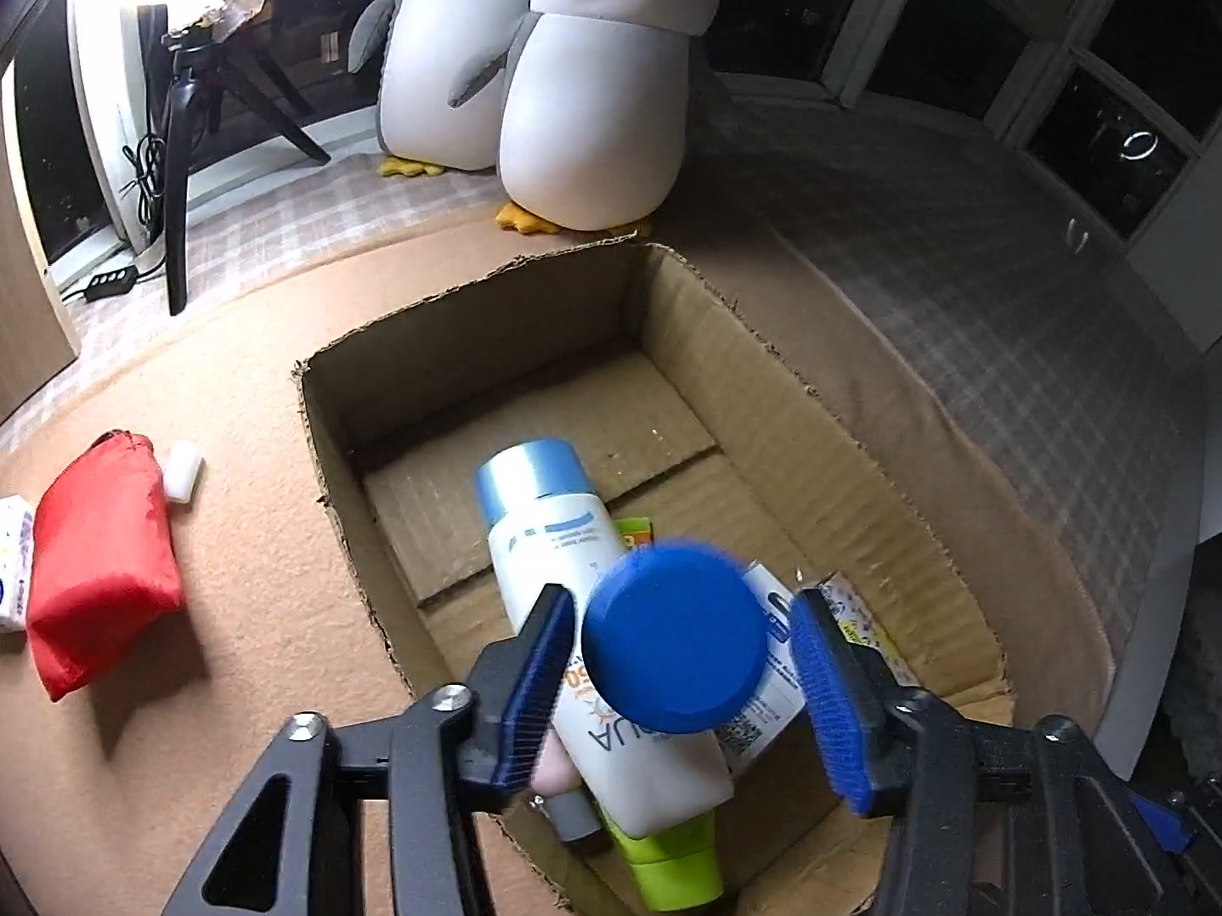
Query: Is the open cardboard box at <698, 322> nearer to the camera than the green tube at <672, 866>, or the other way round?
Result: The green tube, by the look of it.
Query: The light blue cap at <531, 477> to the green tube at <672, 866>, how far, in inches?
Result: Around 5.6in, point to point.
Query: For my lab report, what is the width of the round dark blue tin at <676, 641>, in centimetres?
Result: It measures about 4.3cm.
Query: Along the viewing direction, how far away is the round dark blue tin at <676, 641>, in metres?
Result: Roughly 0.112m from the viewpoint.
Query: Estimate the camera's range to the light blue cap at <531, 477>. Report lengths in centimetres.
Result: Approximately 18.2cm.
